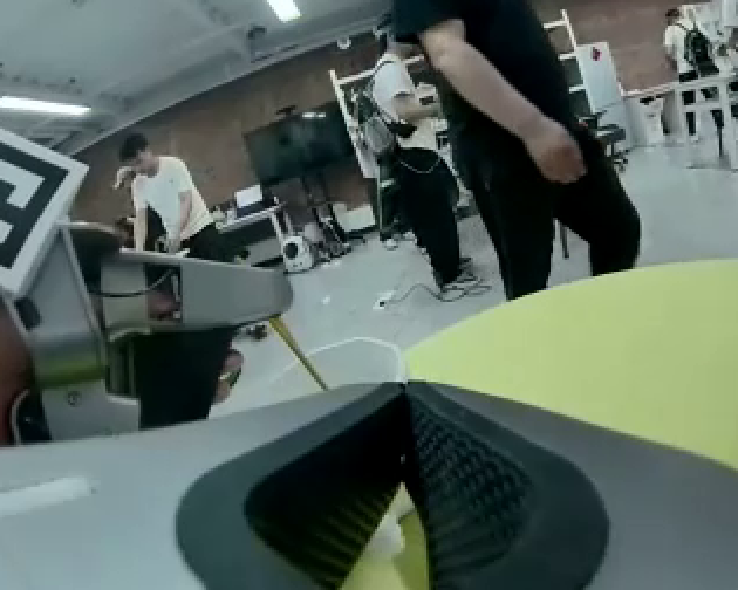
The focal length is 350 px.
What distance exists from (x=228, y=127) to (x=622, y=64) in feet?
17.335

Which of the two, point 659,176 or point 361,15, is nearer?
point 659,176

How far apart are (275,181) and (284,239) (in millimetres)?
937

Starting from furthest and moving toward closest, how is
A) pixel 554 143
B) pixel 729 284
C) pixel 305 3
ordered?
pixel 305 3, pixel 554 143, pixel 729 284

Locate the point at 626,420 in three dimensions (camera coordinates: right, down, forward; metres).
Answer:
(0.166, 0.092, 0.203)

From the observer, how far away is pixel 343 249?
3.901m

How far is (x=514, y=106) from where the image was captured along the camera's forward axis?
60.7 cm

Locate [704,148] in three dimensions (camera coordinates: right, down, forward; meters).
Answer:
(3.435, -1.315, 2.482)

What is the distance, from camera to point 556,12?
312.3 centimetres

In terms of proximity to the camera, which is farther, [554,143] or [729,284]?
[554,143]

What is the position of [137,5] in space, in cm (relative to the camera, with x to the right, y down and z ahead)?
(-209.2, -231.4, 210.8)

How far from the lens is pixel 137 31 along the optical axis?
2498mm

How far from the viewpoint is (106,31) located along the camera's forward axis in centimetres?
228.6

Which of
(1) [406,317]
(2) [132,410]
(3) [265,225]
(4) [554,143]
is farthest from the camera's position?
(3) [265,225]

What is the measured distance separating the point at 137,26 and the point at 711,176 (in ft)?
17.199

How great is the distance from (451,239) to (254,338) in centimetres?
148.6

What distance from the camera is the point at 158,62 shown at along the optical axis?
10.392 ft

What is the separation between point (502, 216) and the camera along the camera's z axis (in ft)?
2.826

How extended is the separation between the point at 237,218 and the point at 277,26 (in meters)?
2.382

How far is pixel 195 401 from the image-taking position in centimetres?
18.4

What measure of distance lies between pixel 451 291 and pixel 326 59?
11.437 ft

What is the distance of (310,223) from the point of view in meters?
4.341

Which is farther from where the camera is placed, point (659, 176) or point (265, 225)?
point (265, 225)
